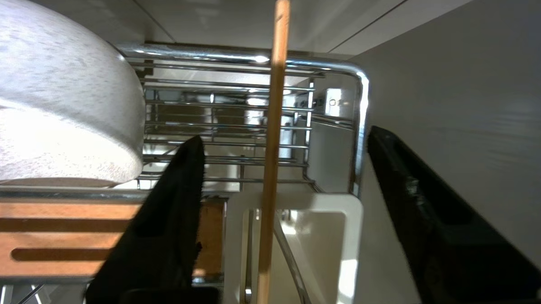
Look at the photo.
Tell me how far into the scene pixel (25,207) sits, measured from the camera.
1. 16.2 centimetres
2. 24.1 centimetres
1. 16.2 centimetres
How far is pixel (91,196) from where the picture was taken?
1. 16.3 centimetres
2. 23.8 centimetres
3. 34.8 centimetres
1. 16.3 centimetres
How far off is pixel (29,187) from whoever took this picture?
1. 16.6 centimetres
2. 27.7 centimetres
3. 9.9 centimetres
1. 16.6 centimetres
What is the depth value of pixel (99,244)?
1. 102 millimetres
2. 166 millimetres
2. 166 millimetres
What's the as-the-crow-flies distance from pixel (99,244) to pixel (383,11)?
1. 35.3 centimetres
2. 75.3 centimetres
1. 35.3 centimetres
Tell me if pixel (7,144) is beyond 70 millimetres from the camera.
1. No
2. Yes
2. Yes
